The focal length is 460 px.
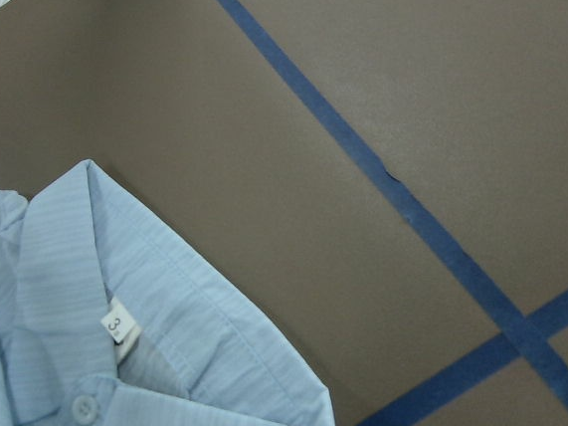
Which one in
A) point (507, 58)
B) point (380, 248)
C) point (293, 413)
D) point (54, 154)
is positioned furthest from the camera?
point (54, 154)

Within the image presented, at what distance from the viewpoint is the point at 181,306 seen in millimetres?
205

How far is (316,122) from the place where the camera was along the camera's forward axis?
23.3 centimetres

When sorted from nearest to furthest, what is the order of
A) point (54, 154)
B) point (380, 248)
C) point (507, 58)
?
point (380, 248)
point (507, 58)
point (54, 154)

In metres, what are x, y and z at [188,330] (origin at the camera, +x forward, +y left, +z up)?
(0.199, 0.042, -0.051)

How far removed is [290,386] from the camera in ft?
0.579

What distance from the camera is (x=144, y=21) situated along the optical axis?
0.308 meters

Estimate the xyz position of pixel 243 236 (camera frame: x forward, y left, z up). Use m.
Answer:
(0.217, 0.019, -0.011)

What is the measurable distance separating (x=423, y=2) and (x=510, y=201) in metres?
0.124

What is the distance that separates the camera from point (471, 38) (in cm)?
23.0

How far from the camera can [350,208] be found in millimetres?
207

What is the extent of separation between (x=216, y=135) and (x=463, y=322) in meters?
0.152

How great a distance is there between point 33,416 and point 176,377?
0.233 ft

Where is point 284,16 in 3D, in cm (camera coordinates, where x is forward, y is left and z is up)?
(27.2, -0.1, 11.6)

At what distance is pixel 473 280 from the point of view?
17.9 centimetres

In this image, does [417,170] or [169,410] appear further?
[417,170]

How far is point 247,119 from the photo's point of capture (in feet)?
0.809

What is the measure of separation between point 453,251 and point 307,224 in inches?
2.45

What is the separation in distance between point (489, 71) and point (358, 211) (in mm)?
92

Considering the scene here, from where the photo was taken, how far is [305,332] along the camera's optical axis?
0.617 feet

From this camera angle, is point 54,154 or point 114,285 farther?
point 54,154

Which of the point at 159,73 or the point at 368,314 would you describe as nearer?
the point at 368,314

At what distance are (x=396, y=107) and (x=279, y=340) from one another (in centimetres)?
12.3
